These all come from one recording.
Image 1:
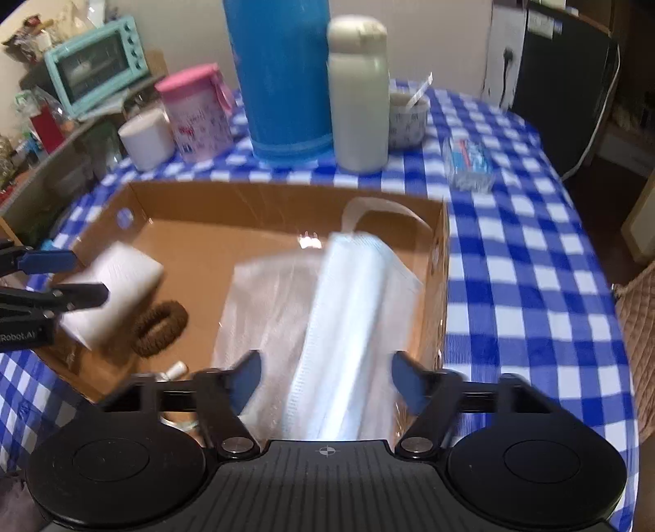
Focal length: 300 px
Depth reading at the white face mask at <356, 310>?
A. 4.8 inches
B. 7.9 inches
B
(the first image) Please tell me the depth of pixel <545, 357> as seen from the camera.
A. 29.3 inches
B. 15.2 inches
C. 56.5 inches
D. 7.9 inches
D
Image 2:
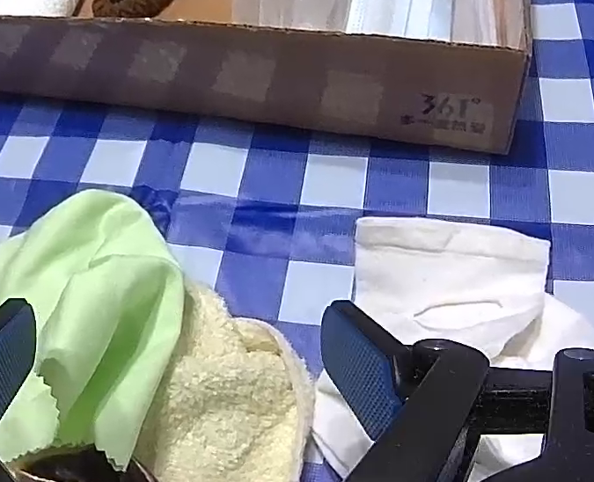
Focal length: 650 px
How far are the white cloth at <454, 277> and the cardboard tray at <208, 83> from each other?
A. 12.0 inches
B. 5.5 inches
B
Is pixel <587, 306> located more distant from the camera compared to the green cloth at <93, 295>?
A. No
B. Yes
B
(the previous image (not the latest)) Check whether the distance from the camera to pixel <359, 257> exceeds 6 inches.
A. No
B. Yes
B
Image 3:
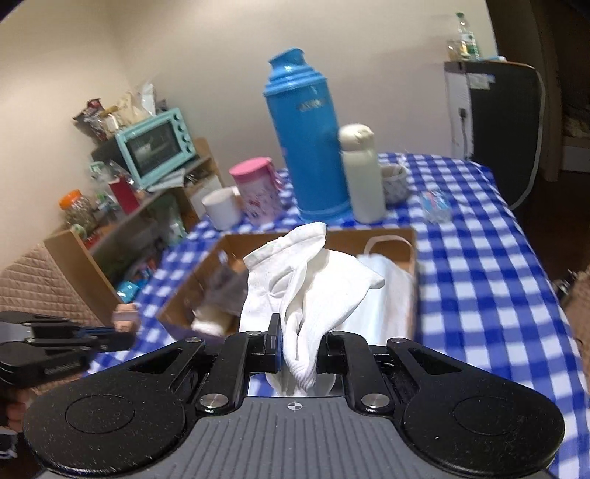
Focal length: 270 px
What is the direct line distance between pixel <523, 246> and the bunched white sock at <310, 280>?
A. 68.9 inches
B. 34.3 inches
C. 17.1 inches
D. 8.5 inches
C
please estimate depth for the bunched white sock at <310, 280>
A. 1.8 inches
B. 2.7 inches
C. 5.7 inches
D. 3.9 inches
C
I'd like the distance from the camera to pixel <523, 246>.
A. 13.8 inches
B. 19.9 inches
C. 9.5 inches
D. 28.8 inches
A
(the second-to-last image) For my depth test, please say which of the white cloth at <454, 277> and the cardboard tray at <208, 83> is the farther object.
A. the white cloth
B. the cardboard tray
B
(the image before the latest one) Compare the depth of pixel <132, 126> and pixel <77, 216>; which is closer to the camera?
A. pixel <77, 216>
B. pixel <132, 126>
A
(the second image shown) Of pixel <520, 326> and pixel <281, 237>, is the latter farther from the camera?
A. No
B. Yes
B
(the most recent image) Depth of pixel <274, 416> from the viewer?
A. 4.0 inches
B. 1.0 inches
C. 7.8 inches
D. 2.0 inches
D
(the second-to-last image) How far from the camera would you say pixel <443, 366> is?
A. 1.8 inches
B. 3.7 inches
B
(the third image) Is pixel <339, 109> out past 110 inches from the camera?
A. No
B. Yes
A
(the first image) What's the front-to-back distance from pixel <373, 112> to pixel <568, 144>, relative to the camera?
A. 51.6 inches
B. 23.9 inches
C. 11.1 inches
C
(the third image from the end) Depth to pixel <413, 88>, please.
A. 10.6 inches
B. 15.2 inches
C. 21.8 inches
C
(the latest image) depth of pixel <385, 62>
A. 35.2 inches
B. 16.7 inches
A
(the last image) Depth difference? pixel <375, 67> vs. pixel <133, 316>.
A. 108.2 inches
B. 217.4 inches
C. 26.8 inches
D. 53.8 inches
C
